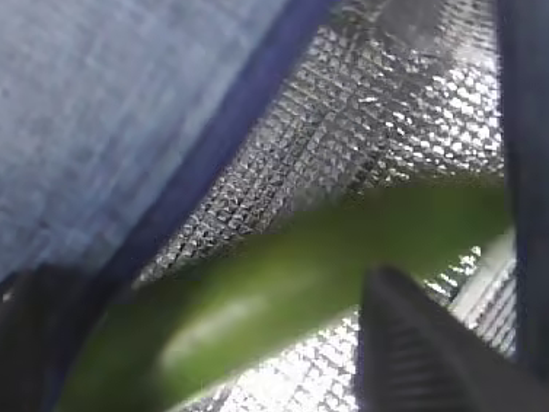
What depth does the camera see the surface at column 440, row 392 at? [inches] 3.5 inches
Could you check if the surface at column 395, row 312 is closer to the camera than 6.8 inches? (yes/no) yes
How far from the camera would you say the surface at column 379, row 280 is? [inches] 4.5 inches
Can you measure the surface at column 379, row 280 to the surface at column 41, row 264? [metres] 0.059 metres
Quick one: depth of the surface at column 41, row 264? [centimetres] 12.5 centimetres
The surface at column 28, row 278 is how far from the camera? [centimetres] 10.9 centimetres
